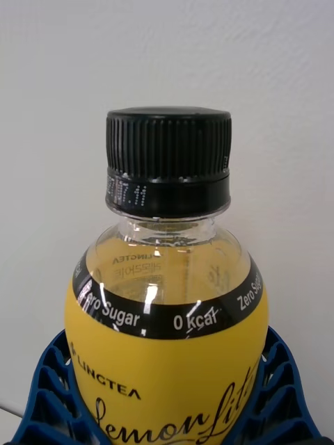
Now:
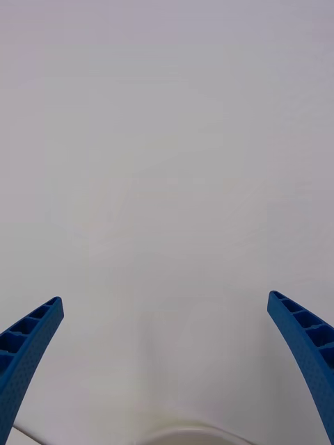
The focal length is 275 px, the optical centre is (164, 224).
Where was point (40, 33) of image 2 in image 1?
out of view
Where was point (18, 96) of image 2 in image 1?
out of view
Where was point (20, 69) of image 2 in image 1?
out of view
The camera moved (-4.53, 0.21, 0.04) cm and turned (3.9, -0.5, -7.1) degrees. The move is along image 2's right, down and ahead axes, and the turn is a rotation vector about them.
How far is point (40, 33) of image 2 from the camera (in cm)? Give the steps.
Same point in image 1: out of view, so can't triangulate
Estimated depth ~ 27.1 cm
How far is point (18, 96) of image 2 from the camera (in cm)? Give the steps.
Same point in image 1: out of view, so can't triangulate
Estimated depth ~ 27.1 cm
